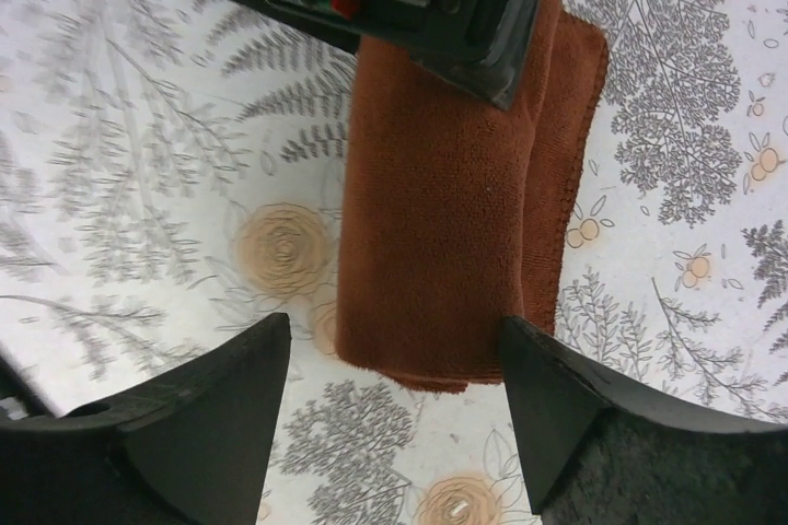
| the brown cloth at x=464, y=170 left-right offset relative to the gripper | right by 0.022 m |
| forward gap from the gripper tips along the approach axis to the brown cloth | 0.035 m |
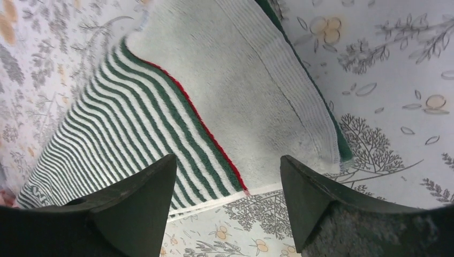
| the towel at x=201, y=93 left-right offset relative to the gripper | left by 0.021 m |
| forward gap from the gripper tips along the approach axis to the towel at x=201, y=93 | 0.054 m |
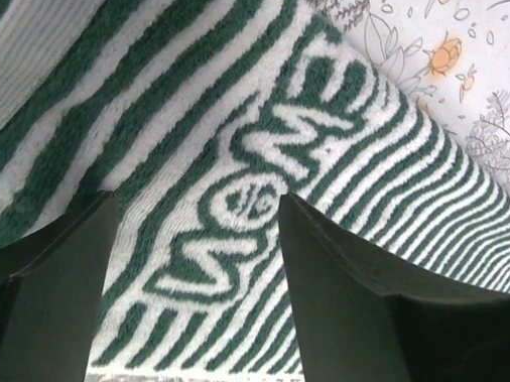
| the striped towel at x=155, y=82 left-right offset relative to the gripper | left by 0.013 m |
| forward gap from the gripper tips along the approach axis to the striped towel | 0.024 m |
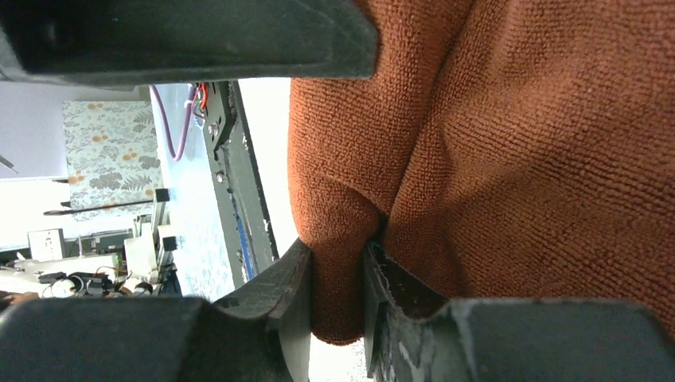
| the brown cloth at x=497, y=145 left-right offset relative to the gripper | right by 0.042 m |
